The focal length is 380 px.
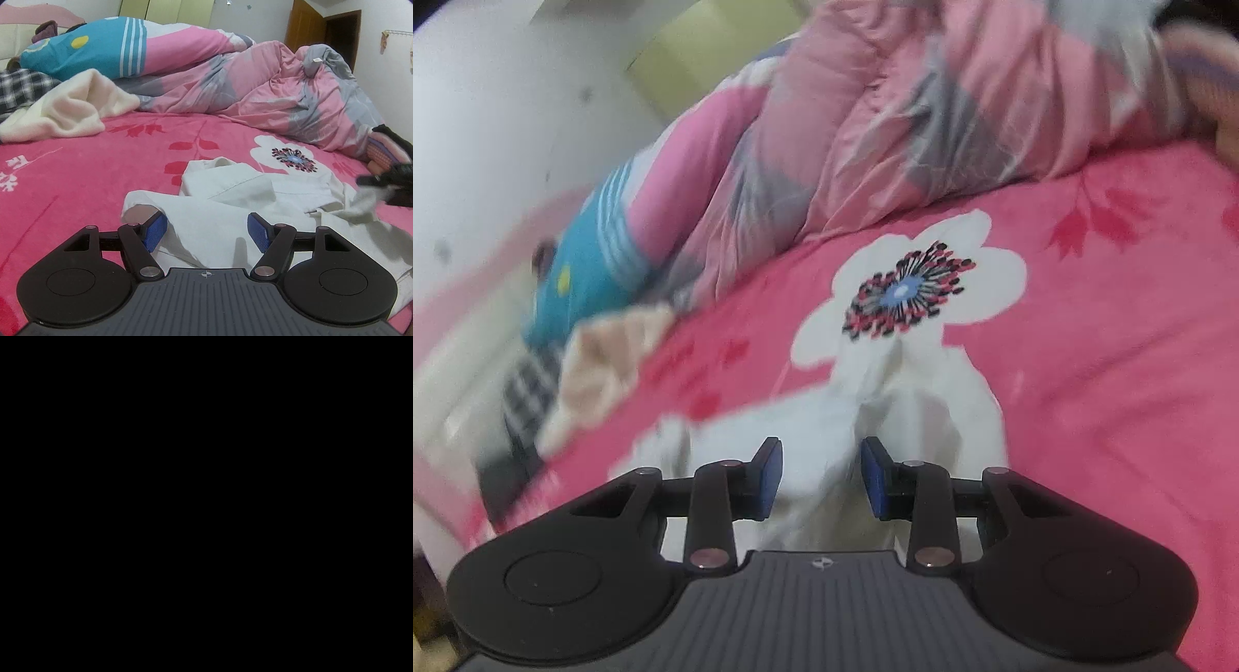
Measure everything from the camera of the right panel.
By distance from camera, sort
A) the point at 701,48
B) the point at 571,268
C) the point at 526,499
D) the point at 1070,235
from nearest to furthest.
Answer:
the point at 1070,235
the point at 526,499
the point at 571,268
the point at 701,48

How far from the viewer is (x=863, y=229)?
509 mm

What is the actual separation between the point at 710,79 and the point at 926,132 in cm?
197.0

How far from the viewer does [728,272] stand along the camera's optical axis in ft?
2.001

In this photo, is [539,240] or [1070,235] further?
[539,240]

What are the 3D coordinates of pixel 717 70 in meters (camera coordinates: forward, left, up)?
(1.650, 0.580, 1.569)

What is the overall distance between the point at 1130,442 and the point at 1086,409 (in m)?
0.032

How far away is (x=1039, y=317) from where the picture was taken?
22.8cm

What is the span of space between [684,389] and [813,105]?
1.542ft

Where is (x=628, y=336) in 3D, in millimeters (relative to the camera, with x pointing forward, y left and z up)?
(623, 343, 36)

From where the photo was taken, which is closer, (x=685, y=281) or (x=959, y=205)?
(x=959, y=205)

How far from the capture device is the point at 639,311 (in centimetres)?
63.9

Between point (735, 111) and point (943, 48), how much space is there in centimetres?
38.0

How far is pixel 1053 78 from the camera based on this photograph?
0.955ft

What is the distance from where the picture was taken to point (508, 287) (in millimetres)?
996

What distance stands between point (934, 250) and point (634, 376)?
0.512 m

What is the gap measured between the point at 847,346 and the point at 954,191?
0.246 metres

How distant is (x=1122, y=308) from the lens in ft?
0.616

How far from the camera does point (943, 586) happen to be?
0.050m

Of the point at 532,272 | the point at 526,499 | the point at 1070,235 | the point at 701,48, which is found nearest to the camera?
the point at 1070,235

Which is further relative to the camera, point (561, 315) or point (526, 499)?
point (561, 315)

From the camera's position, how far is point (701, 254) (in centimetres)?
63.8

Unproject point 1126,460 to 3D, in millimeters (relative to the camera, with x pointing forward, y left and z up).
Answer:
(128, -135, -47)
